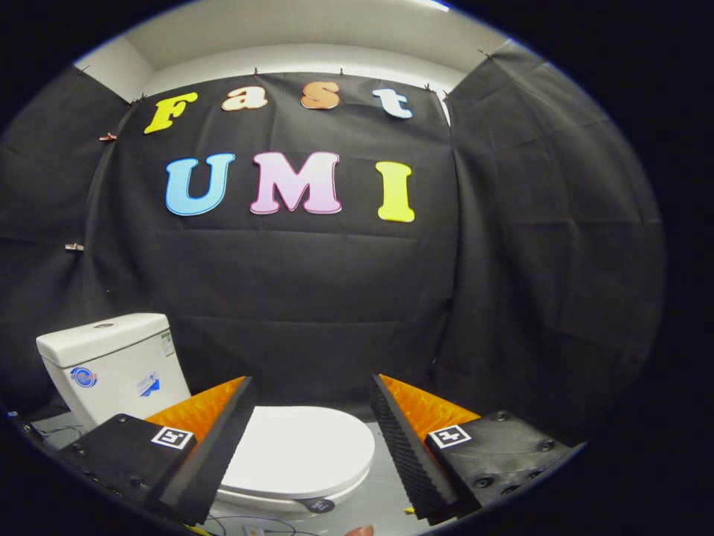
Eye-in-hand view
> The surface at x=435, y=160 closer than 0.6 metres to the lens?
Nope
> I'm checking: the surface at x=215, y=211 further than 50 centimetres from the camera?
Yep
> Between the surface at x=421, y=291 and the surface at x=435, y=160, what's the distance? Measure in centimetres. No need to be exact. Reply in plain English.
The direct distance between the surface at x=421, y=291 and the surface at x=435, y=160 works out to 72 centimetres.
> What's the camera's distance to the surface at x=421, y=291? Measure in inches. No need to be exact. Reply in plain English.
From the viewpoint of this photo, the surface at x=421, y=291 is 41 inches away.
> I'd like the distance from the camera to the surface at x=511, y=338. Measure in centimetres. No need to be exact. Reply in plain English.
From the viewpoint of this photo, the surface at x=511, y=338 is 75 centimetres away.
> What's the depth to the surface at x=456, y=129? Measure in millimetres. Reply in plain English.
The z-distance from the camera to the surface at x=456, y=129 is 1017 millimetres.
